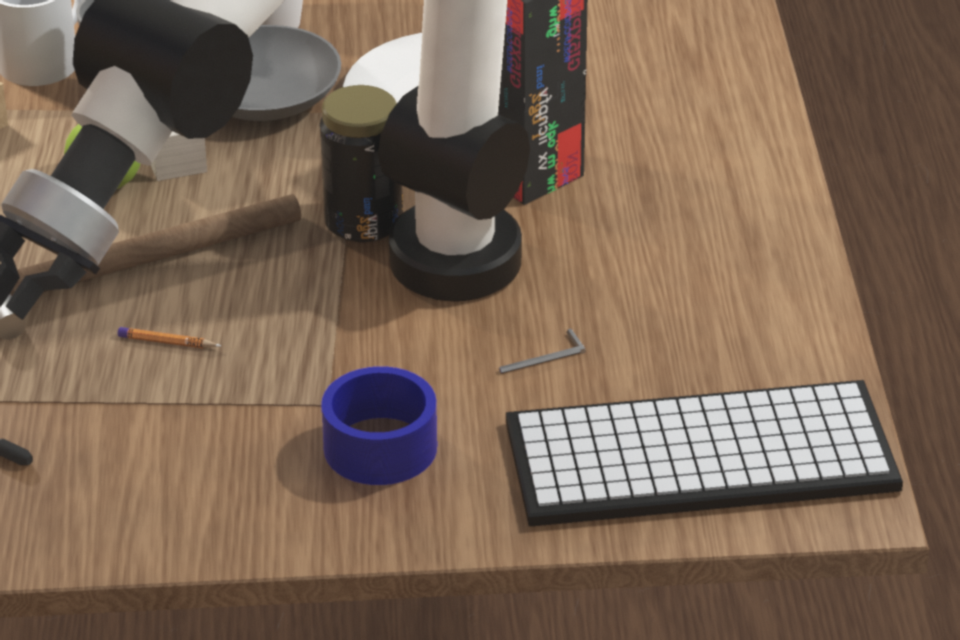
Question: I'm checking: the jar at (x=357, y=164) further than 1.5 m from the camera?
Answer: Yes

Question: Given 1 m, is the keyboard at (x=700, y=452) nearer the camera than that?
Answer: No

Question: Tell me the distance from the viewpoint to the pencil at (x=165, y=338). Use m.
Answer: From the lens, the pencil at (x=165, y=338) is about 2.41 m away.

Question: Compute the depth of the point at (x=556, y=55) in camera coordinates. Use m.
Answer: The distance from the camera to the point at (x=556, y=55) comes out to 2.50 m.

Question: is the point at (x=16, y=547) closer than 4 m to the camera
Answer: Yes

Question: Given 6 m, is the point at (x=911, y=451) nearer the camera than that?
Answer: Yes

Question: Range to the point at (x=141, y=245) in m?
Answer: The range from the camera to the point at (x=141, y=245) is 2.48 m.

